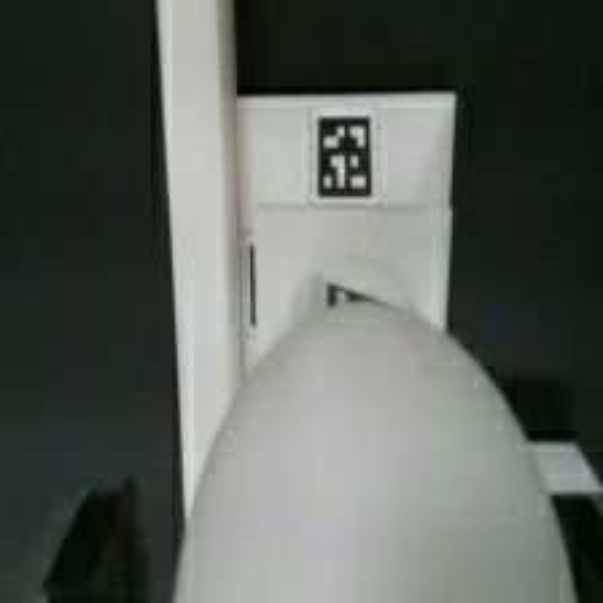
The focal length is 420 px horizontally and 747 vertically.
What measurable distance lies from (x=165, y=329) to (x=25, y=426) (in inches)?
3.05

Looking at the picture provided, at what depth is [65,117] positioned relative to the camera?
0.182 metres

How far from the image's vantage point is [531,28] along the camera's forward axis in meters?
0.170

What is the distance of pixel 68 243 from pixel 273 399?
6.42 inches

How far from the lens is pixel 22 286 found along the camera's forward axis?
7.71 inches

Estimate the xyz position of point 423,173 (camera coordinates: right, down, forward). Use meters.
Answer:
(0.046, -0.027, 0.167)

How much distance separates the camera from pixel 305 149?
16.6 centimetres

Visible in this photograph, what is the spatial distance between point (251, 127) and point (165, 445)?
0.321ft

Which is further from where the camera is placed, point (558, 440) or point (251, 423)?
point (558, 440)

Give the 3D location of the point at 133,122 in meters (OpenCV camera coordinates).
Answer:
(-0.073, -0.042, 0.182)

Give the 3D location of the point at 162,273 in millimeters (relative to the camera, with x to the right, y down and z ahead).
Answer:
(-65, -6, 192)

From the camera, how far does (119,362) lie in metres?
0.200

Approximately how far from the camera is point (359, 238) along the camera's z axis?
122 millimetres

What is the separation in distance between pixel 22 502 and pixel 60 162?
102 millimetres

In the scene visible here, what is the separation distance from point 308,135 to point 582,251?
0.399ft

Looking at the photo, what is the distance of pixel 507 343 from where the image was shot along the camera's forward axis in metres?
0.191

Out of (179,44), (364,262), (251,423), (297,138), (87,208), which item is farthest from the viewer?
(87,208)

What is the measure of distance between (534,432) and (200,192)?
160mm

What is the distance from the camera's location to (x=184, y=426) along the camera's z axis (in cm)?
17.3

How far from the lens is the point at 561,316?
0.188 meters

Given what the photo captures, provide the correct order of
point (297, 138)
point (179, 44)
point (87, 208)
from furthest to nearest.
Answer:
point (87, 208)
point (297, 138)
point (179, 44)

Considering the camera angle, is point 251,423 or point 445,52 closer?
point 251,423

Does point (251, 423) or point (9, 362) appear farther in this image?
point (9, 362)
